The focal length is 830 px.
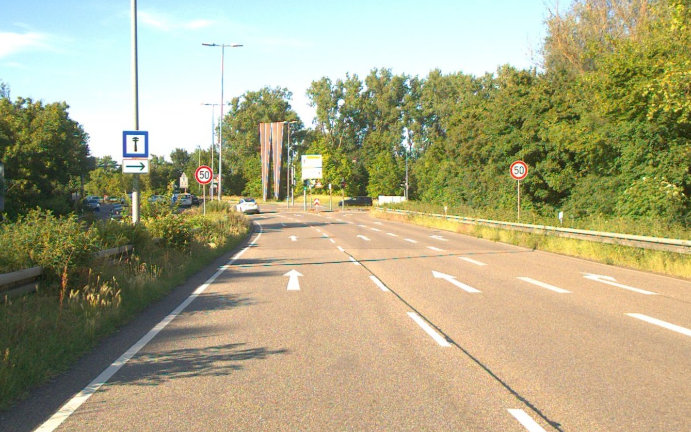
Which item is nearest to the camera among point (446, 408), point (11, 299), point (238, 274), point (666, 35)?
point (446, 408)

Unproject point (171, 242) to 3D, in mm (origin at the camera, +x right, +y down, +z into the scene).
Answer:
(-4209, 607, 19933)

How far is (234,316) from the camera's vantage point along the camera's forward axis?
461 inches

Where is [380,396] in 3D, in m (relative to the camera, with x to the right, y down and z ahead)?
(0.29, 1.42, 6.92)

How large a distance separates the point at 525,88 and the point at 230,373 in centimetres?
4370

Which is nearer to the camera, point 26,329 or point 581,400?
point 581,400

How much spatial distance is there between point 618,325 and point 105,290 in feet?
22.2

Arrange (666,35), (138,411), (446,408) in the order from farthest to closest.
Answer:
(666,35) → (446,408) → (138,411)

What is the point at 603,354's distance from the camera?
29.7 ft

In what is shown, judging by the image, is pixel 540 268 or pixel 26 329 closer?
pixel 26 329

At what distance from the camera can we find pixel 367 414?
625 cm

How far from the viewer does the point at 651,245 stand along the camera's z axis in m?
21.2

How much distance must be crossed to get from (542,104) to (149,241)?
3435 cm

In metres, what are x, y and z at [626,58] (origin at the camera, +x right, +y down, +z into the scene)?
(11.43, -6.15, 34.42)

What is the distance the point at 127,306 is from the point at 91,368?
369 centimetres

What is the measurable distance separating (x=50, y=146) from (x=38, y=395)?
55.4 metres

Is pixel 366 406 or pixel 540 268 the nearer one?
pixel 366 406

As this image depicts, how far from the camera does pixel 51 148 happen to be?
192 ft

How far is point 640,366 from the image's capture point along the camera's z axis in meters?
8.36

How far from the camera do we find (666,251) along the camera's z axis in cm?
2000

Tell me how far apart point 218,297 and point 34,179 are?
48.8 m

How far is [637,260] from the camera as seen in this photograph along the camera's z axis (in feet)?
70.1

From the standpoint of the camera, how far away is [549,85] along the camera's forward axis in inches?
2299
